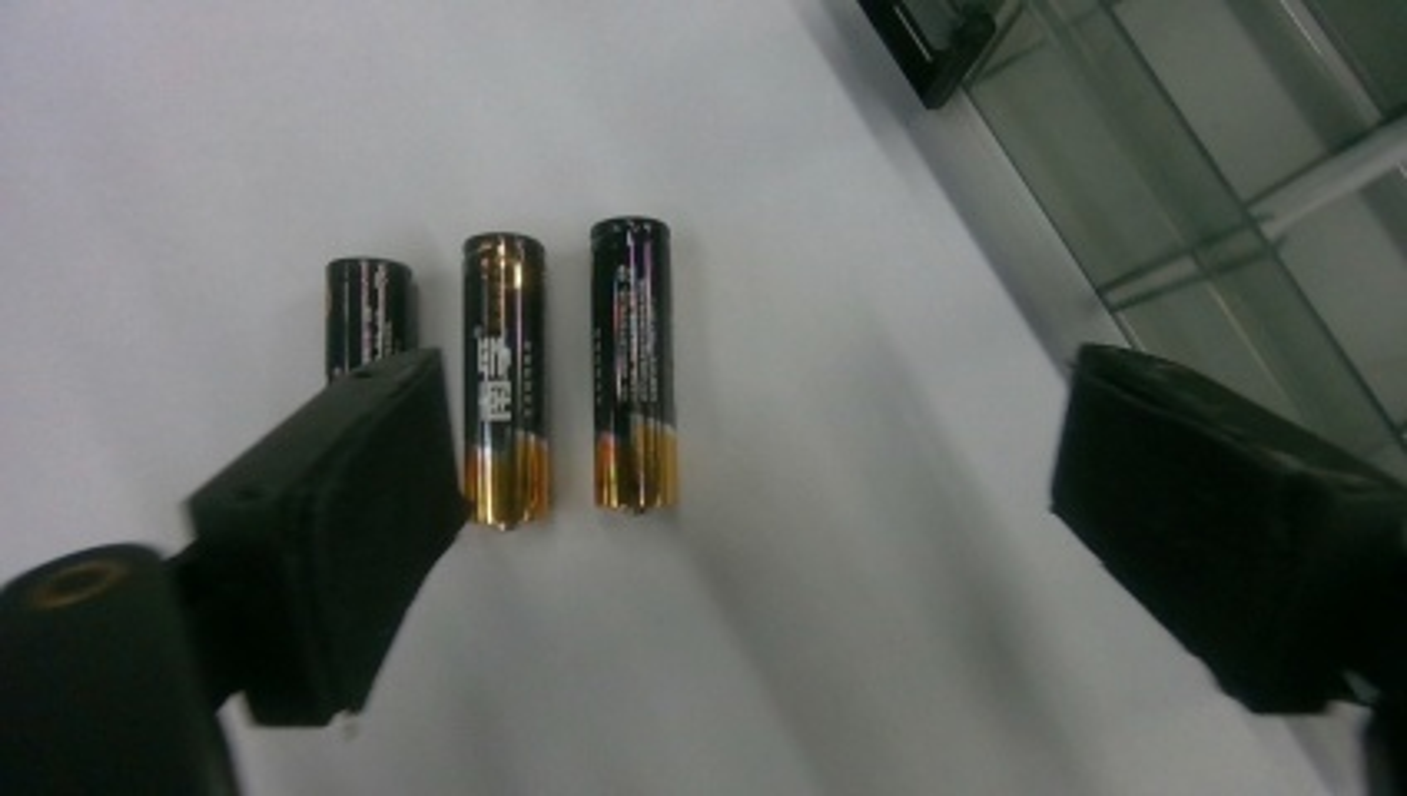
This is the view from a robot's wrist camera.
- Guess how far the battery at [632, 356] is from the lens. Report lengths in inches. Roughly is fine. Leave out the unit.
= 5
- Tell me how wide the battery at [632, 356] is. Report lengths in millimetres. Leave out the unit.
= 13
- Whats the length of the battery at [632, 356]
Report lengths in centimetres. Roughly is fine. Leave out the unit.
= 5
